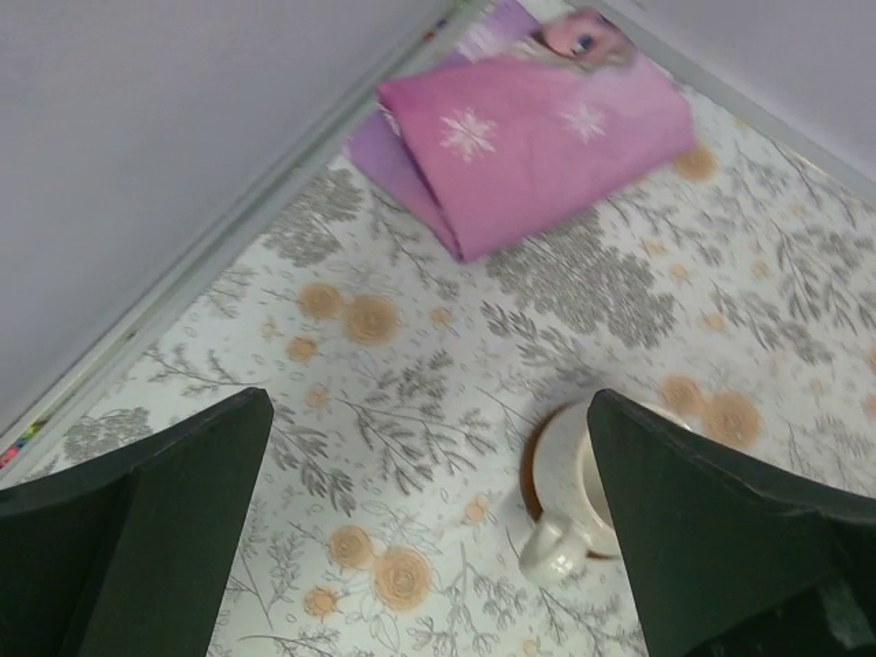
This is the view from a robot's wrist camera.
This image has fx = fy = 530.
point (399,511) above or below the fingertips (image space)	Below
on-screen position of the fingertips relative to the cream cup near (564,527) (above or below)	Above
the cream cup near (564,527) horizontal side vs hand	Right
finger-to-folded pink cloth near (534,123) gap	313 millimetres
